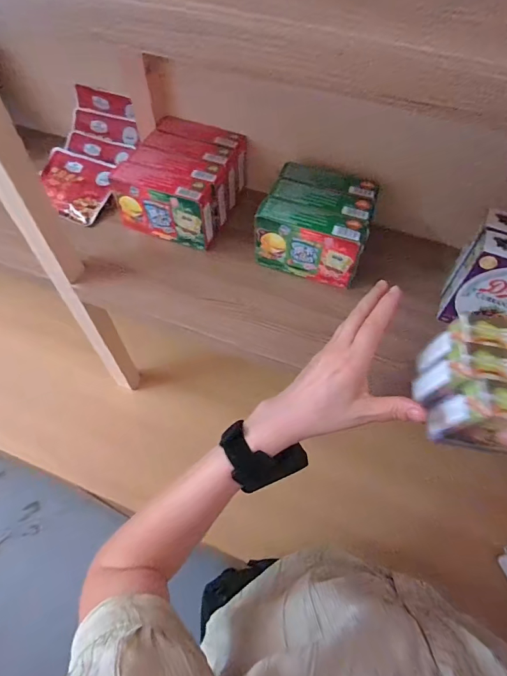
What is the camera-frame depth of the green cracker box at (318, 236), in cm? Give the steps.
Edge pixels: (253, 224), (360, 256)
Real size across the line of sight ≈ 15.2 cm
Size in the image = √((360 − 253)² + (256 − 224)²) = 112 px
Focal length ≈ 390 px
Distance from the camera = focal length × real size ÷ size in the image = 390 × 15.2 ÷ 112 = 52.9 cm
